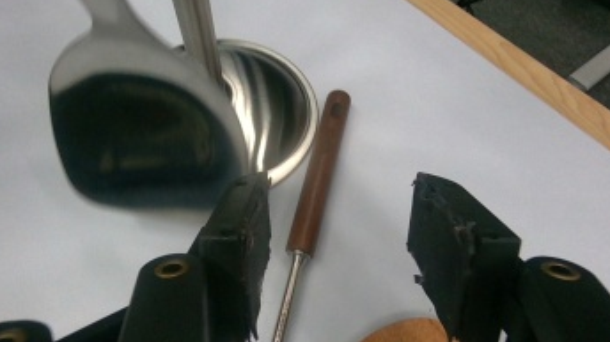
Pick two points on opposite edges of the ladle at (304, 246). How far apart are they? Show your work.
Real span ≈ 1.7 cm
Edge pixels: (287, 242), (315, 249)
Span in the image = √((315 − 287)² + (249 − 242)²) = 29 px
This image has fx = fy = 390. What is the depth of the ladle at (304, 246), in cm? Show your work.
Distance = focal length × real span / span in the image = 390 × 1.7 / 29 = 22.9 cm
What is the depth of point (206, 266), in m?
0.076
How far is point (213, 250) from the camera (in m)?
0.076
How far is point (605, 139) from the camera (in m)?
0.315
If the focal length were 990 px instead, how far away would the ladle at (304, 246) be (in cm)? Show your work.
Distance = focal length × real span / span in the image = 990 × 1.7 / 29 = 58.0 cm
